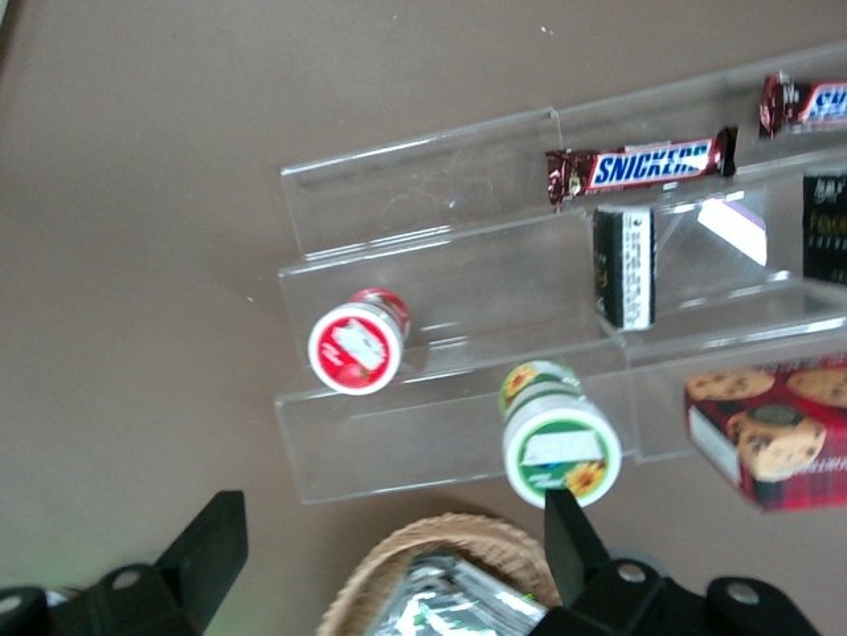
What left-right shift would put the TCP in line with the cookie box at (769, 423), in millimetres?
That's 176 mm to the right.

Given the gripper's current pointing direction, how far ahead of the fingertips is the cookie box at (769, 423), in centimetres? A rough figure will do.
Roughly 9 cm ahead of the tips.

